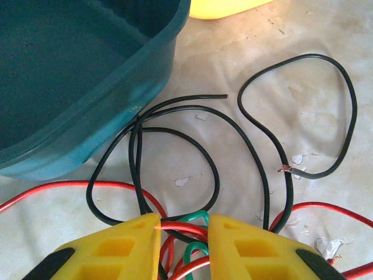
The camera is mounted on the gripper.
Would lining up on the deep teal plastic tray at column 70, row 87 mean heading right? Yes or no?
no
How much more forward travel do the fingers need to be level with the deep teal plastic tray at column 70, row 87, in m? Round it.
roughly 0.10 m
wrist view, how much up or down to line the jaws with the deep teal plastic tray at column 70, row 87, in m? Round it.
0.03 m up
